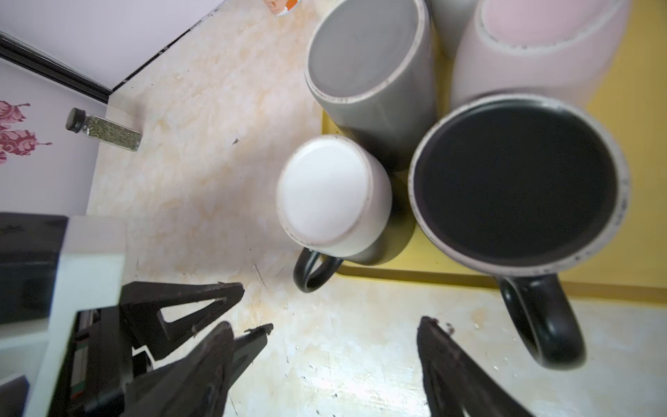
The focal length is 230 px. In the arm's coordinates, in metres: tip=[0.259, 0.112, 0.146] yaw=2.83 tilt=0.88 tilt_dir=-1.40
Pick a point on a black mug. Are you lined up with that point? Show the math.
Black mug: pixel (519, 178)
Spot straight below the gripper: (397, 297)
Gap right in the image ≈ 0.080 m
Gap up in the image ≈ 0.057 m
Image right, in the arm's axes = (cos(yaw), sin(yaw)) = (cos(2.83), sin(2.83)) = (-0.952, 0.307)
Image up, in the arm's axes = (-sin(yaw), cos(yaw)) = (-0.307, -0.952)
Move = gap right × image right + gap up × image up = 0.080 × (-0.952, 0.307) + 0.057 × (-0.307, -0.952) = (-0.094, -0.030) m
Goal = tip + move = (0.259, 0.112) + (-0.094, -0.030) = (0.165, 0.082) m
Length of the move = √((-0.094)² + (-0.030)²) = 0.099 m
Lined up (within 0.02 m)? 0.099 ≥ 0.02, so no
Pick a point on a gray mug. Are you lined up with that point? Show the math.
Gray mug: pixel (369, 61)
Spot straight below the gripper: (397, 297)
Gap right in the image ≈ 0.023 m (measured parallel to the ground, though from here the point appears left of the landing spot)
Gap up in the image ≈ 0.127 m
Image right, in the arm's axes = (cos(yaw), sin(yaw)) = (cos(2.83), sin(2.83)) = (-0.952, 0.307)
Image up, in the arm's axes = (-sin(yaw), cos(yaw)) = (-0.307, -0.952)
Move = gap right × image right + gap up × image up = 0.023 × (-0.952, 0.307) + 0.127 × (-0.307, -0.952) = (-0.061, -0.114) m
Goal = tip + move = (0.259, 0.112) + (-0.061, -0.114) = (0.198, -0.002) m
Length of the move = √((-0.061)² + (-0.114)²) = 0.129 m
Lined up (within 0.02 m)? 0.129 ≥ 0.02, so no
